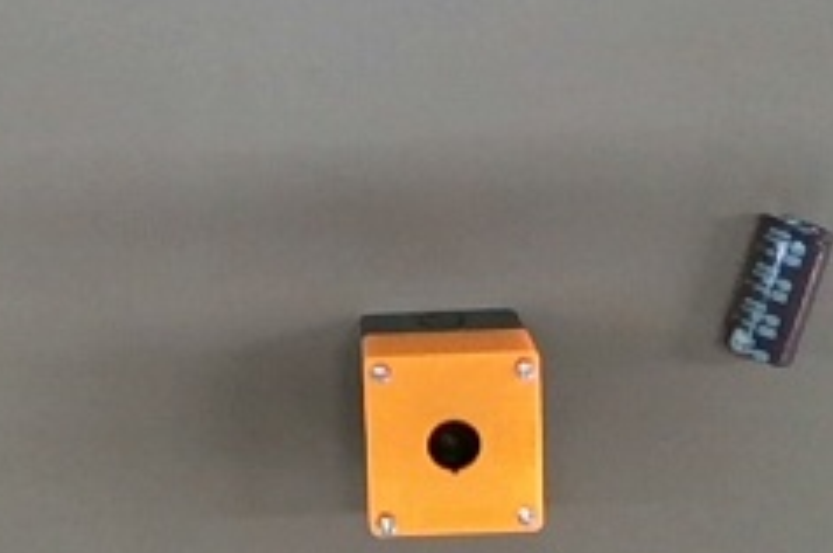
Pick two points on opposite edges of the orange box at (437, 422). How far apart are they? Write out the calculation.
Physical size ≈ 7.2 cm
Edges: (366, 425), (541, 420)
Size in pixels = sqrt((541 - 366)^2 + (425 - 420)^2) = 175 px
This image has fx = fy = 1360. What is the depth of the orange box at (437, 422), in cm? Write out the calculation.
Depth = focal length * physical size / size in pixels = 1360 * 7.2 / 175 = 56.0 cm
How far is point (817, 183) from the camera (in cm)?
60.0
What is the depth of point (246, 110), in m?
0.601
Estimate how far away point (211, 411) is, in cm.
62.2
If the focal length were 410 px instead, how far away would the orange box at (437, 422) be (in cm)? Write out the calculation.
Depth = focal length * physical size / size in pixels = 410 * 7.2 / 175 = 16.9 cm
